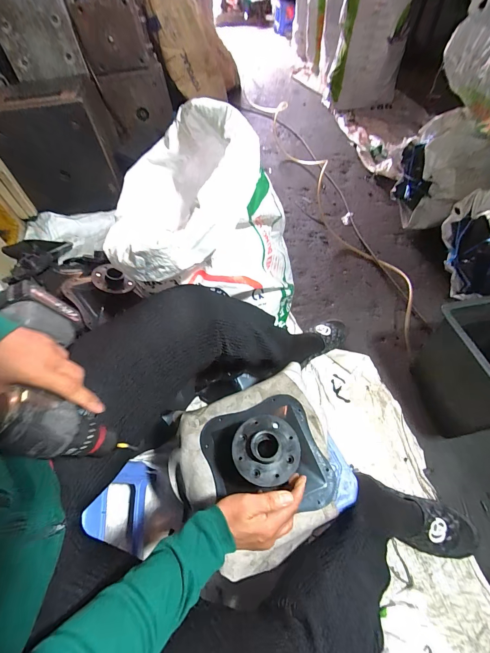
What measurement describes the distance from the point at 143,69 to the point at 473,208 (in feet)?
4.405

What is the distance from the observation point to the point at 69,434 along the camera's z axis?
12.41 inches

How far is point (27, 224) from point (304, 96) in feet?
6.532

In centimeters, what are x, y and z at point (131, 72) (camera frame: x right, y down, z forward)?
(-47.0, -105.4, 119.2)

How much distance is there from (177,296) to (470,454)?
75.6 centimetres

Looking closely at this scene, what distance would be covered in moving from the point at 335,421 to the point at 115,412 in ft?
1.791

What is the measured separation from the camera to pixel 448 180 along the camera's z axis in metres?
0.968

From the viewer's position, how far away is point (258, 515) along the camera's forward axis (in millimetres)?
353

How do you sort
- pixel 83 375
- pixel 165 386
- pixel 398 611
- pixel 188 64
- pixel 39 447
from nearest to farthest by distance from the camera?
pixel 39 447, pixel 83 375, pixel 165 386, pixel 398 611, pixel 188 64

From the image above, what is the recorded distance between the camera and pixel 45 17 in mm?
984

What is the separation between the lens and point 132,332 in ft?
1.423

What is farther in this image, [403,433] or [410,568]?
[403,433]

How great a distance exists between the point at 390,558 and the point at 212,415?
0.477 meters

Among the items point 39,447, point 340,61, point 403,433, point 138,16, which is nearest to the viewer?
point 39,447

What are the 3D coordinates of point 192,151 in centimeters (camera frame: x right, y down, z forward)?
(-12.2, -40.4, 66.4)

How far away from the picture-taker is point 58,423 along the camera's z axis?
31.3 cm

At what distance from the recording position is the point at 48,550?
292mm

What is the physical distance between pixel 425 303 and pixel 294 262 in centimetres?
45.5

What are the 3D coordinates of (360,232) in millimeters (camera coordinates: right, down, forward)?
(466, -381, 1161)

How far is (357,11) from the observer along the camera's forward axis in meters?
1.580

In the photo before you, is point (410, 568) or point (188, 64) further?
point (188, 64)

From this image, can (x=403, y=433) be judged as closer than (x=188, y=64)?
Yes

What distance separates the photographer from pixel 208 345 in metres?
0.466
